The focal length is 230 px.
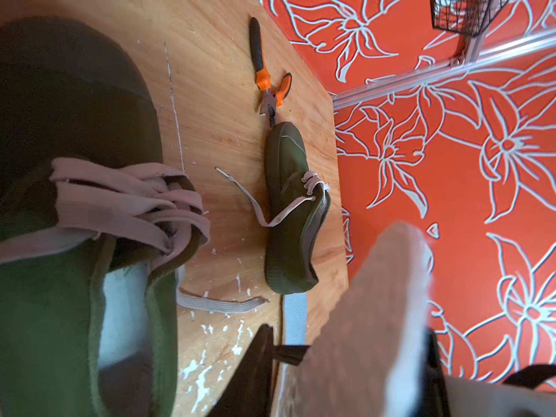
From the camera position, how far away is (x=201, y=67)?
0.950 feet

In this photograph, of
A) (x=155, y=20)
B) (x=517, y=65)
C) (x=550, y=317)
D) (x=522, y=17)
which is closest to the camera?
(x=155, y=20)

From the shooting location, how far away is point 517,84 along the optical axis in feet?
1.773

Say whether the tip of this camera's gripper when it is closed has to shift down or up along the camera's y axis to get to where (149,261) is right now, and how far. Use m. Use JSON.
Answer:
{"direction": "up", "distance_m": 0.019}

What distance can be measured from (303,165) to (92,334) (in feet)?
1.088

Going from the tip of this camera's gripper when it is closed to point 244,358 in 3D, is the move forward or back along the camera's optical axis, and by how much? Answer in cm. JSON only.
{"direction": "back", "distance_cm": 1.9}

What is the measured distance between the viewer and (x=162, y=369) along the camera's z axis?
0.536 ft

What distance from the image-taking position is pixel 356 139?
77.6cm

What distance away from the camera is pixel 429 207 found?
25.67 inches

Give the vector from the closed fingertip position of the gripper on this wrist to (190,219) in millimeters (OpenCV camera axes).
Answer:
(-63, -42, 53)

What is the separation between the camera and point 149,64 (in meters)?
0.236

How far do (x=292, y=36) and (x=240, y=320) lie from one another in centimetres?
56.3

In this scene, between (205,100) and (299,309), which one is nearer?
(205,100)

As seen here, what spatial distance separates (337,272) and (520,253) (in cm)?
47.0

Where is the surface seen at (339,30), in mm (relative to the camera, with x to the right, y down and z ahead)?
(145, -388, 521)

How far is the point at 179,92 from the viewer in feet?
0.855

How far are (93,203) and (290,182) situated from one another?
24.8 cm

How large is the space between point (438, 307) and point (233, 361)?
2.078ft

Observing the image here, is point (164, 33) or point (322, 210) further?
point (322, 210)

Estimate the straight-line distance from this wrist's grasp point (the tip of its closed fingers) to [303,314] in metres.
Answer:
0.361

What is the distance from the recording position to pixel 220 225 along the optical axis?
11.45 inches

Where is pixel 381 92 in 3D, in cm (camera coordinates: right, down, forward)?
(33.9, -35.6, 72.4)

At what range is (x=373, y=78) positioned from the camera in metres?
0.697

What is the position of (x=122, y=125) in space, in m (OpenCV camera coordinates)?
(-0.102, -0.052, 0.167)

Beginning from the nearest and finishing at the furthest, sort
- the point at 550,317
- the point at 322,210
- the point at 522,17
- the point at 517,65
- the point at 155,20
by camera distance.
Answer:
the point at 155,20 → the point at 322,210 → the point at 522,17 → the point at 550,317 → the point at 517,65

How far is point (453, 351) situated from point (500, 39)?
2.619 feet
